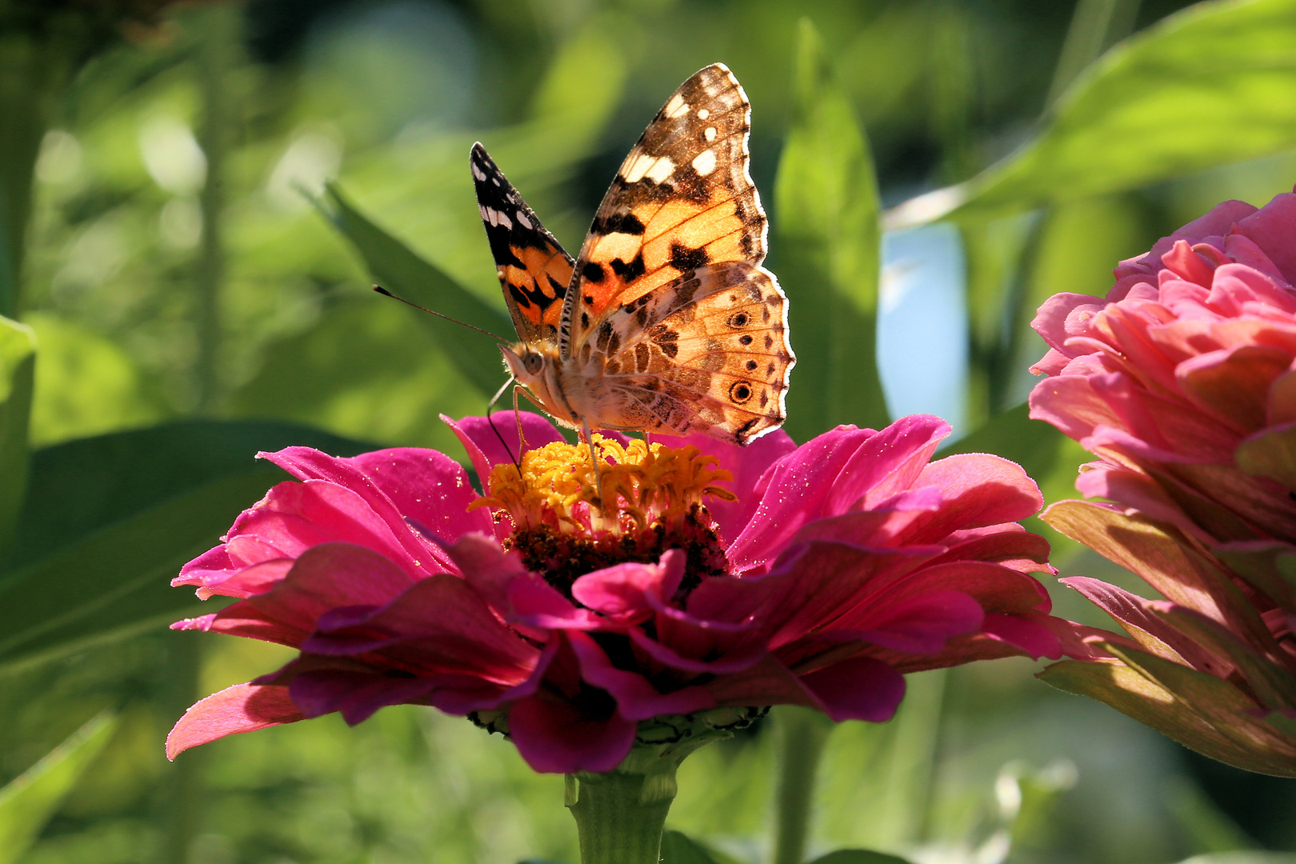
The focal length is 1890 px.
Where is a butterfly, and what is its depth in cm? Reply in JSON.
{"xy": [652, 284], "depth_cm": 18.1}
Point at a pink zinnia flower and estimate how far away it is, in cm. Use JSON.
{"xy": [621, 582], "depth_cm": 13.7}
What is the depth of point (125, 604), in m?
0.18
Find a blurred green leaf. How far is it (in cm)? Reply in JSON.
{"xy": [828, 253], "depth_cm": 18.7}
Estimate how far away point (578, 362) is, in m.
0.18
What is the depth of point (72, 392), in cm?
22.2
